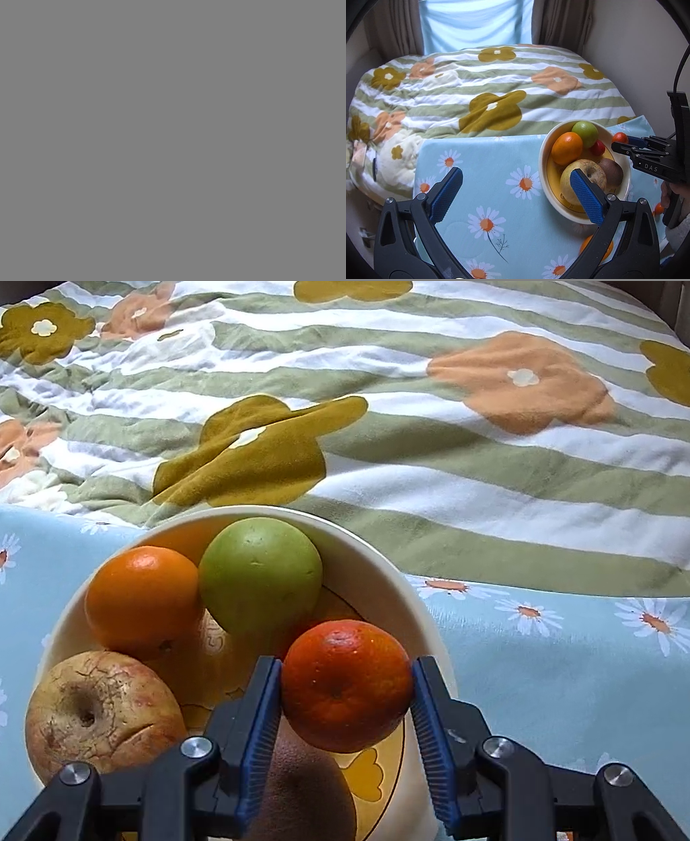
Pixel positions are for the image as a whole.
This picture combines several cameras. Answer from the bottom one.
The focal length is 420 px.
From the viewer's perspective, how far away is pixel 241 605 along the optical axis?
6.33 inches

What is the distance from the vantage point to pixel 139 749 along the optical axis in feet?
0.390

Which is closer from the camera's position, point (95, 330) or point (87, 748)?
point (87, 748)

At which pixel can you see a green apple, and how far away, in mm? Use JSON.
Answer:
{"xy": [261, 575], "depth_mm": 159}

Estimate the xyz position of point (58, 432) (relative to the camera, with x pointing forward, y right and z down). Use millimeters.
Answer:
(675, -595, -270)

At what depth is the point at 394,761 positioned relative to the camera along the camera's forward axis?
154 mm

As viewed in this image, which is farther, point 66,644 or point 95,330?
point 95,330

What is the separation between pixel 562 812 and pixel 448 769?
0.026 meters

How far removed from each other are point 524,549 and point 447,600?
252 mm

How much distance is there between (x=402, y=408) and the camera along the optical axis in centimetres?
49.8

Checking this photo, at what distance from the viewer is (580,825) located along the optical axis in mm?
61

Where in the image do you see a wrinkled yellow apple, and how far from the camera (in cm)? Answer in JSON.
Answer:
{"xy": [100, 715], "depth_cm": 12.3}

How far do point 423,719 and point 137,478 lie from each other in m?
0.578

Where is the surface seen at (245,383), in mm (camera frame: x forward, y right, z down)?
(619, -162, -291)

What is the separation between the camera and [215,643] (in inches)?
7.55

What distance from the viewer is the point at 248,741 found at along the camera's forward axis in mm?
80

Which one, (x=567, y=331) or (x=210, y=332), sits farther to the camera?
(x=210, y=332)

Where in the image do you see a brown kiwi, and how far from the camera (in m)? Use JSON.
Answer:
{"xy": [298, 812], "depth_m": 0.119}

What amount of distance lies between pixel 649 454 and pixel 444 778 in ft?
1.843

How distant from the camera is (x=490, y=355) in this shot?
1.868 ft

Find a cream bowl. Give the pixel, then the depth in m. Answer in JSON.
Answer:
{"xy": [413, 600], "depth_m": 0.160}
